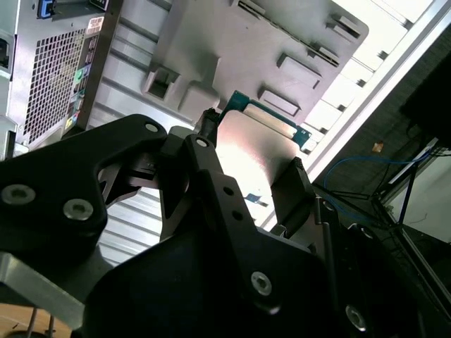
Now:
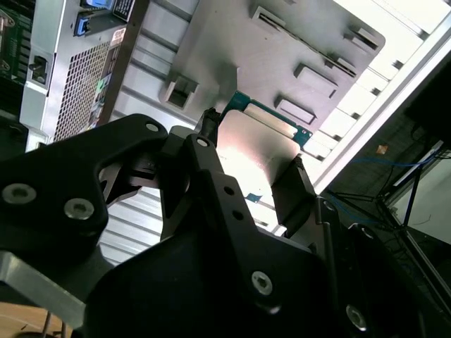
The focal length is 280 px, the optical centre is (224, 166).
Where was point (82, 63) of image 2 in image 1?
[52, 49]
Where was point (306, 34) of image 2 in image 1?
[287, 23]
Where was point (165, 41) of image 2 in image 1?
[145, 30]
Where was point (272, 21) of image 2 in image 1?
[252, 9]
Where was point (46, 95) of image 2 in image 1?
[10, 79]
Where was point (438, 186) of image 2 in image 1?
[434, 184]
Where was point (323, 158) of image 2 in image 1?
[310, 152]
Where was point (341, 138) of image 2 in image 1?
[327, 131]
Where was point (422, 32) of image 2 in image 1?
[406, 21]
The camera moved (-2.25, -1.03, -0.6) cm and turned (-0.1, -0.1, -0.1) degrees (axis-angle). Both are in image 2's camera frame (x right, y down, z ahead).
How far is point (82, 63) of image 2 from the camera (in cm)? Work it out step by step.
Match in image 1: (52, 49)
Lens distortion: small
Without the rotation = (52, 49) rotated by (0.1, 0.1, 0.1) degrees = (53, 48)
Disparity in x = 53 - 82 = -29 px
Pixels from centre = 53 - 224 = -171 px
Depth = (focal length * move right - pixels from centre * move ahead) / disparity = (280 * (-2.25) - (-171) * (-0.6)) / (-29) = (-630 - 102.6) / (-29) = -732.6 / (-29) = 25.3 cm
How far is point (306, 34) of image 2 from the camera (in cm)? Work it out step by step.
Match in image 1: (287, 23)
Lens distortion: small
Without the rotation = (287, 23) rotated by (0.1, 0.1, 0.1) degrees = (288, 22)
Disparity in x = 288 - 306 = -18 px
Pixels from centre = 288 - 224 = 64 px
Depth = (focal length * move right - pixels from centre * move ahead) / disparity = (280 * (-2.25) - 64 * (-0.6)) / (-18) = (-630 - (-38.4)) / (-18) = -591.6 / (-18) = 32.9 cm
